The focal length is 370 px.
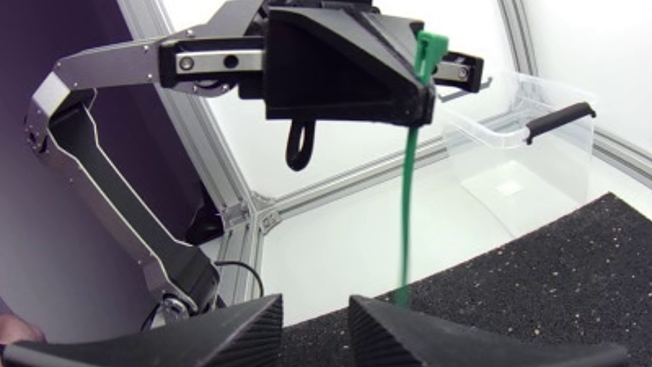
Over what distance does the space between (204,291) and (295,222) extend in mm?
376

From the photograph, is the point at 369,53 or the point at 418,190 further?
the point at 418,190

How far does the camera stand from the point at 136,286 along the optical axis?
1791 millimetres

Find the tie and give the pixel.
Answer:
(406, 194)

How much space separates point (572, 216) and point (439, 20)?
485mm

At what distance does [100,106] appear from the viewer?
6.463 ft

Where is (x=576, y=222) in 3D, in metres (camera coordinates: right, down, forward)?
(0.355, 0.050, 0.437)

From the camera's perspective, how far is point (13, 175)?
1173 mm

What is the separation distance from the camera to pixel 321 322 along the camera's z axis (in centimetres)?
47.1

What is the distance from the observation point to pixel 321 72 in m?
0.143

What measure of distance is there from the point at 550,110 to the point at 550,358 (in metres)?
0.582

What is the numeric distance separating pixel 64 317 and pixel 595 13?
6.436ft

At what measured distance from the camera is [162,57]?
146 mm

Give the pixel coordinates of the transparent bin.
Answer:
(530, 116)

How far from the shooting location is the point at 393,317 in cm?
7.7

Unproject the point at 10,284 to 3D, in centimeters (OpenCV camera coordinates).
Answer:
(-121.3, 36.7, 99.9)

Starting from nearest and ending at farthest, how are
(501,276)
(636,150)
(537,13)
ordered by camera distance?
(501,276) < (636,150) < (537,13)

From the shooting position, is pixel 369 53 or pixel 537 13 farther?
pixel 537 13

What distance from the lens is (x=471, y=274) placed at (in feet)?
1.453
